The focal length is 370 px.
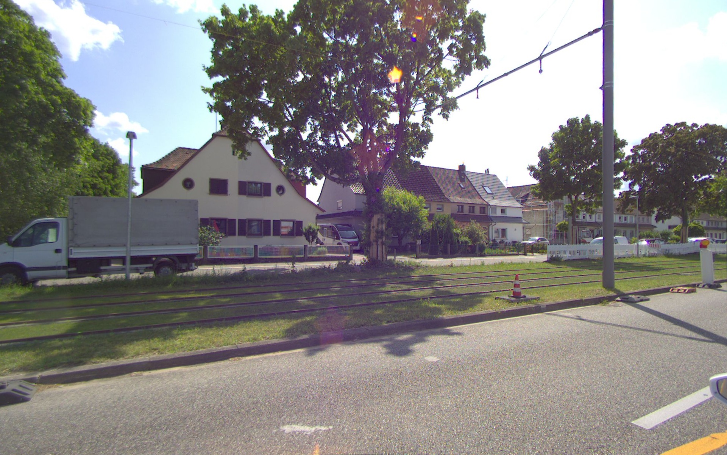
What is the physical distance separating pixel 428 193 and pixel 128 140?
34888 mm

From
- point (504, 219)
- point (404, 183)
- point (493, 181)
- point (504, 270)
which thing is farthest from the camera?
point (493, 181)

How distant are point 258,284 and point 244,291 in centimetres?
157

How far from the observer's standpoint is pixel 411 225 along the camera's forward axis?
34623 mm

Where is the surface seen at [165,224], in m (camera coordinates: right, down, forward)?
(-7.05, -0.20, 13.10)

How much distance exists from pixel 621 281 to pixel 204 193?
81.7 ft

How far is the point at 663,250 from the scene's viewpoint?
31031 millimetres

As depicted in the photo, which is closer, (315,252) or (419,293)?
(419,293)

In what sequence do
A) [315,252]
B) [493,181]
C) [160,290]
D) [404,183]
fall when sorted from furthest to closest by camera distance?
1. [493,181]
2. [404,183]
3. [315,252]
4. [160,290]

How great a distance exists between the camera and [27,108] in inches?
422

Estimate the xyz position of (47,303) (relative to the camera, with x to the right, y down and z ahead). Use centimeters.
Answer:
(-694, 154, 812)

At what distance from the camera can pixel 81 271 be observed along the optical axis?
1221 centimetres

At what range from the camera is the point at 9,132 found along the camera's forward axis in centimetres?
1077

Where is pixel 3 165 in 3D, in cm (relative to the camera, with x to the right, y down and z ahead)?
(-1527, -263, 1569)

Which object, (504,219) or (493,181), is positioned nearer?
(504,219)

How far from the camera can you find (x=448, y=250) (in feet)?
101

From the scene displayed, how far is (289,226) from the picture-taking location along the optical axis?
3009 centimetres

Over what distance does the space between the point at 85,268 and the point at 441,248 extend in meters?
24.4

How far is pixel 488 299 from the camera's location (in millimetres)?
8343

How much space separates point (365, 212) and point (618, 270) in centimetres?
1155

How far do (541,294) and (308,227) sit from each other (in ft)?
70.8

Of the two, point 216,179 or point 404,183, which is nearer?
point 216,179

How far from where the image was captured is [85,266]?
11892 millimetres
